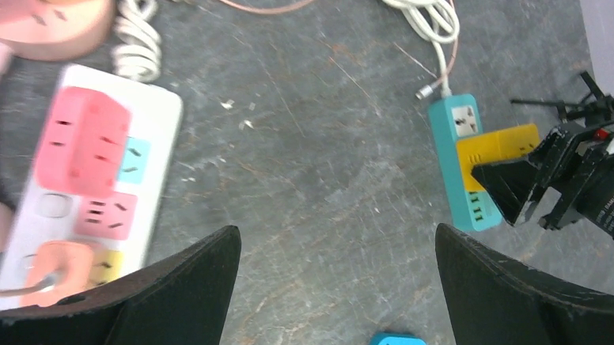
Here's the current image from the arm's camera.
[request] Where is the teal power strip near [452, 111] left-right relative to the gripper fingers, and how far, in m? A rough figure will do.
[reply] 0.13 m right, roughly.
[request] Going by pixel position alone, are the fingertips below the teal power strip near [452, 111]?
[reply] Yes.
